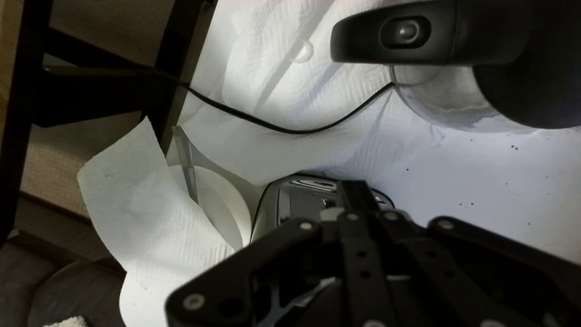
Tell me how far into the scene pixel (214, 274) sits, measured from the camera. I'd say 9.5 cm.
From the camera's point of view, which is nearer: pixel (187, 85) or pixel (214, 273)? Pixel (214, 273) is nearer the lens.
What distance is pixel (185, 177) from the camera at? Roughly 44.1 cm.
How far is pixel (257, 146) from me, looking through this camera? 43.2 cm or so.
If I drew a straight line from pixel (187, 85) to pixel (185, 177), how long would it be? Estimated: 12.1 cm.
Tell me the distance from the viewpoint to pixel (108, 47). It's 114.5 cm away.
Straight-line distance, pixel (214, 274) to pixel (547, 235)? Best guess: 50.7 cm.
